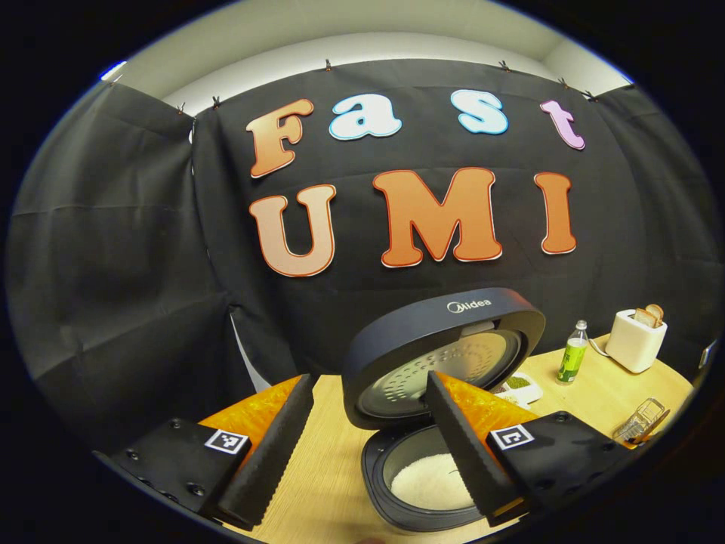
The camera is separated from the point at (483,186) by 56.3 centimetres.
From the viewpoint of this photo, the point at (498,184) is 55.7 centimetres away.
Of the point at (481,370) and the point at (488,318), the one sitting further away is the point at (481,370).
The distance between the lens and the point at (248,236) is 78.8 centimetres.
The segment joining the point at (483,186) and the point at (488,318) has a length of 56.2 centimetres.
